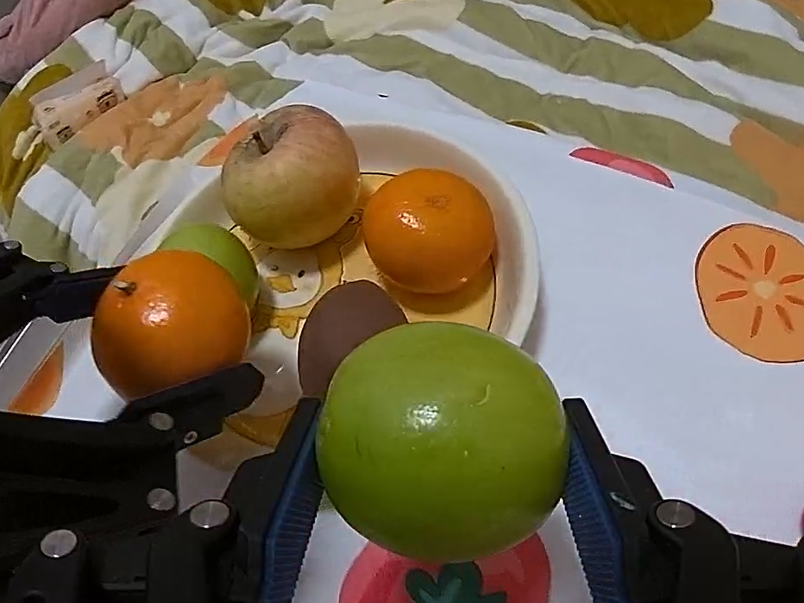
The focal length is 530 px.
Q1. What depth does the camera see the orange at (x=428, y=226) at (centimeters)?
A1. 21.9 centimeters

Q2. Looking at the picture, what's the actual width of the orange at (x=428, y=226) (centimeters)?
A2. 5.7 centimeters

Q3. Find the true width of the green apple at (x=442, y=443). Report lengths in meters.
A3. 0.049 meters

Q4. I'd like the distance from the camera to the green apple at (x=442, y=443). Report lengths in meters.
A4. 0.090 meters

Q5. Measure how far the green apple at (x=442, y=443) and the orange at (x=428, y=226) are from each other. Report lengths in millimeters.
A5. 138 millimeters

